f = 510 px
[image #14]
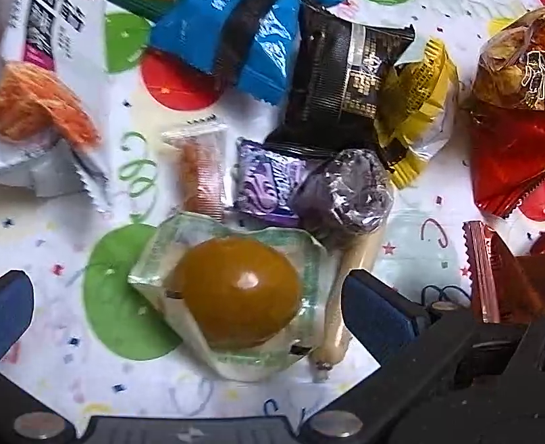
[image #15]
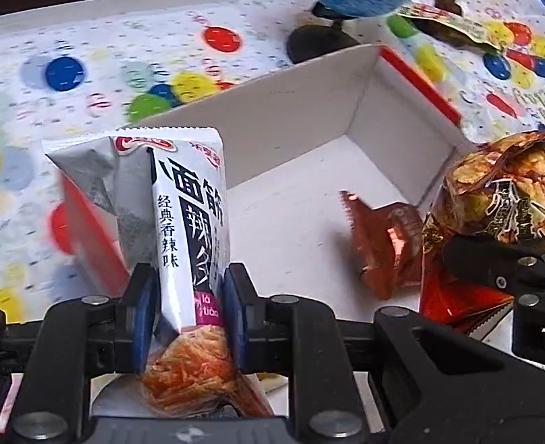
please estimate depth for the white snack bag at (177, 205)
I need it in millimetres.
136

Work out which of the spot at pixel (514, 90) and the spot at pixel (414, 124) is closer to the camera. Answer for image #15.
spot at pixel (414, 124)

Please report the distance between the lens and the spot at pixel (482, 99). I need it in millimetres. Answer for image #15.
544

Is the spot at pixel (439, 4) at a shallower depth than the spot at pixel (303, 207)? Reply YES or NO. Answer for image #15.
NO

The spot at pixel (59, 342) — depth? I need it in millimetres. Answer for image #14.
168

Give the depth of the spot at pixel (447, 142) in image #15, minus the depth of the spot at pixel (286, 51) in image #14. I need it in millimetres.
183

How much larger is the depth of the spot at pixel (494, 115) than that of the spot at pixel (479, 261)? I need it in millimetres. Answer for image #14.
43

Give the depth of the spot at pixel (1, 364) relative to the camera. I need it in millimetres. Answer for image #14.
160

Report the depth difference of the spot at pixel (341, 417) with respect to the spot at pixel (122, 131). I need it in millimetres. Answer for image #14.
-137

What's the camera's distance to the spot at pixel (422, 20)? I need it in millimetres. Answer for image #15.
632

